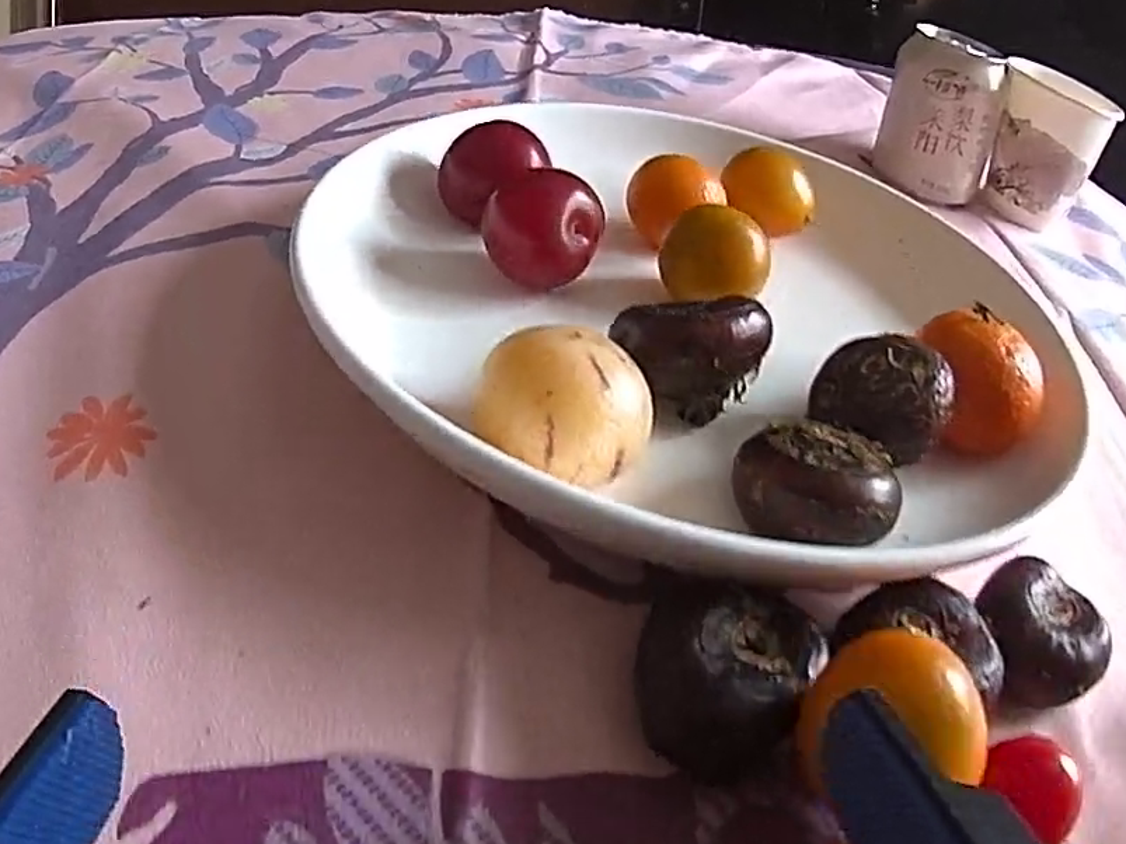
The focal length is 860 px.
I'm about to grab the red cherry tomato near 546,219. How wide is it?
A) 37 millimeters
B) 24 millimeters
A
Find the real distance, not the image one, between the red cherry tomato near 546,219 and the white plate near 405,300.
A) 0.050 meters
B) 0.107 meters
A
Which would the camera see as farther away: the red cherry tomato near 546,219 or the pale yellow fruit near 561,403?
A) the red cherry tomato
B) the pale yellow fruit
A
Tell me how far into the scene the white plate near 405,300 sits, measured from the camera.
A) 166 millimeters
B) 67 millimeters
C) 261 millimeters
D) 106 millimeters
C
